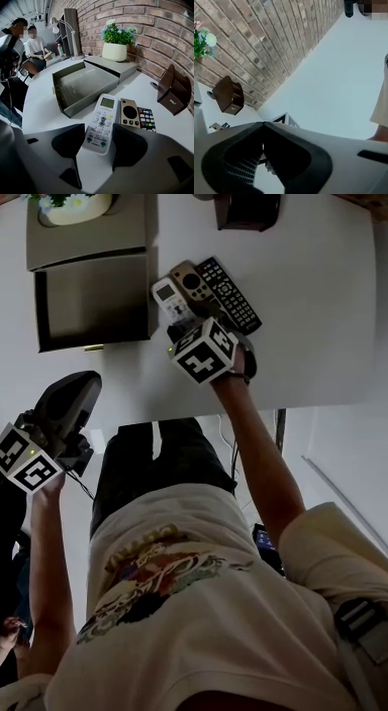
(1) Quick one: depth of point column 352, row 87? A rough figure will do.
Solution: approx. 89 cm
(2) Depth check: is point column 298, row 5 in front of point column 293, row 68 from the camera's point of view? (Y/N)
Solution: Y
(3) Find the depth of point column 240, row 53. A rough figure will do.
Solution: approx. 47 cm
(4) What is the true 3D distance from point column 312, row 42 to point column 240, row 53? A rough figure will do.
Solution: approx. 74 cm
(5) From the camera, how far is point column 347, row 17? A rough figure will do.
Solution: approx. 108 cm
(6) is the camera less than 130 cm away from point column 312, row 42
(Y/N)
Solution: Y
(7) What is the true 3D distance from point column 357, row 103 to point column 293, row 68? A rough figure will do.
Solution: approx. 62 cm
